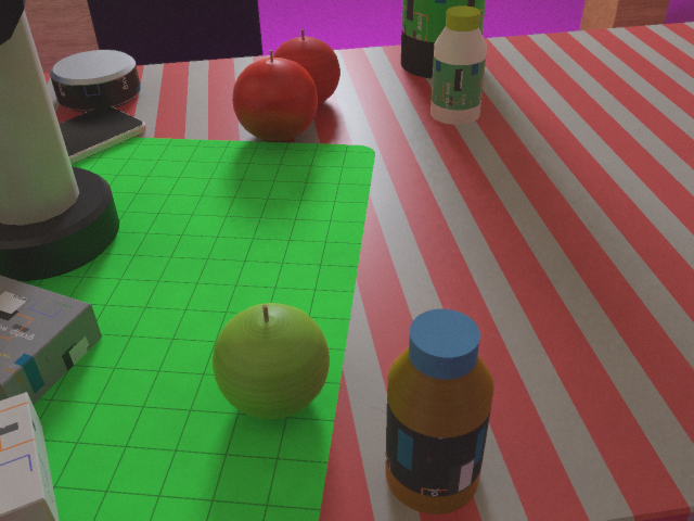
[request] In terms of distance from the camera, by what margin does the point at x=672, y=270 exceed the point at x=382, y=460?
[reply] Around 4.7 inches, I think.
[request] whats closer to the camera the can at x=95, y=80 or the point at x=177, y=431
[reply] The point at x=177, y=431 is closer to the camera.
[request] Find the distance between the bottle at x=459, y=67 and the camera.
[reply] That's 24.7 inches.
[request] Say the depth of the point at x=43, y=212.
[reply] Close to 18.9 inches.
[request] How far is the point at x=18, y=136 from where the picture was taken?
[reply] Close to 17.5 inches.
